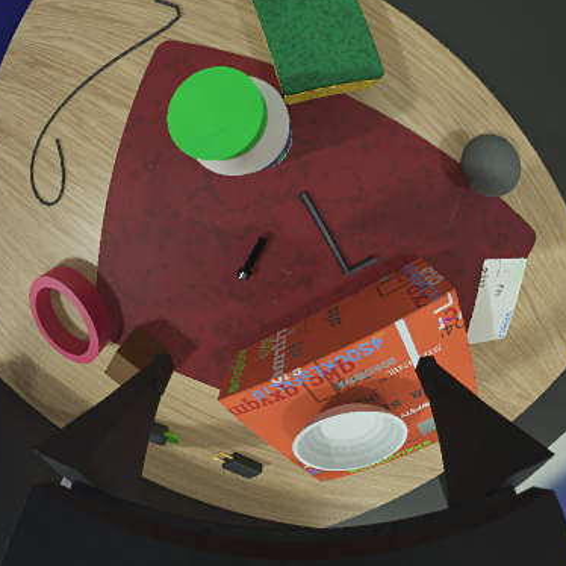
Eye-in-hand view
Aligning the TCP with the sponge located at [317, 43] requires a shift to the right.
In the wrist camera view, aligning the jaws with the bowl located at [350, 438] takes a move of 4.4 cm to the right and 12.1 cm down.
Centering the claw on the hex key means moving it 2.4 cm to the right and 1.7 cm up.
Relative to the gripper, the ball is on the right.
My fingers reach the bottle once I move 1.9 cm to the left, 8.6 cm up and 0.7 cm forward.
Aligning the fingers with the ball, as seen in the wrist camera, takes a vertical move of 8.0 cm up.
